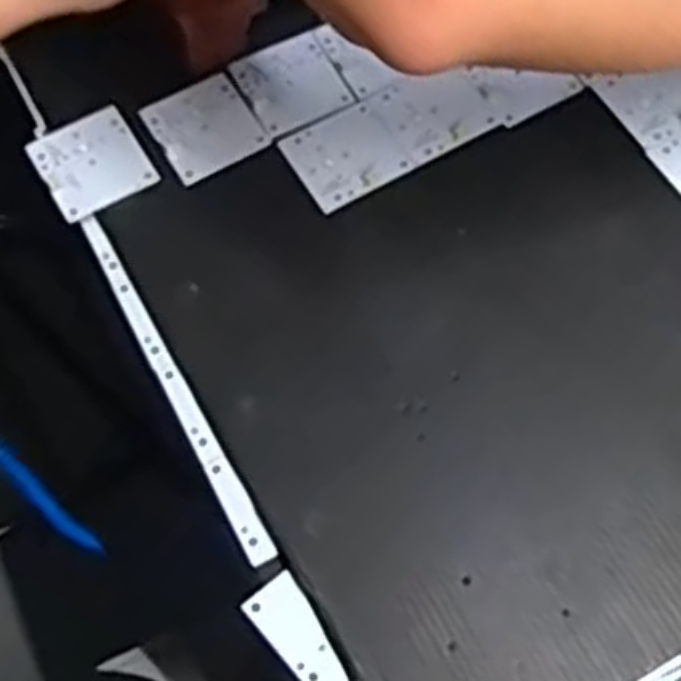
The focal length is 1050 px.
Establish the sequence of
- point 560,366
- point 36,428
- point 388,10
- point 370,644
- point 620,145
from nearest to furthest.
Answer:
1. point 388,10
2. point 370,644
3. point 560,366
4. point 620,145
5. point 36,428

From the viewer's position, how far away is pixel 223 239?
46.4 cm

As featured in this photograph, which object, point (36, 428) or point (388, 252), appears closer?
point (388, 252)

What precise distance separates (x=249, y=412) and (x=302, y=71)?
0.558 feet

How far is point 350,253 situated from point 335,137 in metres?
0.06

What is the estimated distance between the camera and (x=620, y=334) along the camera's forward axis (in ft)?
1.42

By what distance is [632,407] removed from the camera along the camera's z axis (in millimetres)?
420

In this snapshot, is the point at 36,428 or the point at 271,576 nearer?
the point at 271,576

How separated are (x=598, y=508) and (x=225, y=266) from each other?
0.19 meters

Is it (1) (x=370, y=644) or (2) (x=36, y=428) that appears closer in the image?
(1) (x=370, y=644)

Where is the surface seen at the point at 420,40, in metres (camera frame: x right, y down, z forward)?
(0.024, -0.090, 0.316)

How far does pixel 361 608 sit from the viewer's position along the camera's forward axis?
1.289ft

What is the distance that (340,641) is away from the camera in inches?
15.24

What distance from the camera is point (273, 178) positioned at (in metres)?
0.48

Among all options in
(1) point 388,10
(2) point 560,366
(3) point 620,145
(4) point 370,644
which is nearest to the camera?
(1) point 388,10

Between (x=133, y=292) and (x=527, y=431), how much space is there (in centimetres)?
18.0

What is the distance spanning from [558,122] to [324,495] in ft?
0.67

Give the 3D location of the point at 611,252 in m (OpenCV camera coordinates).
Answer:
(0.117, -0.038, 0.450)

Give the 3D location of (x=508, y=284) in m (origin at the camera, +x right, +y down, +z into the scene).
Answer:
(0.072, -0.024, 0.448)

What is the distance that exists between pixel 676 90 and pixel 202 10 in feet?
0.72

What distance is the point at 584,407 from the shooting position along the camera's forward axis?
0.42 meters

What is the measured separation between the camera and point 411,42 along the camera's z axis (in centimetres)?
31.6

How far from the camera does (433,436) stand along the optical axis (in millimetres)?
422
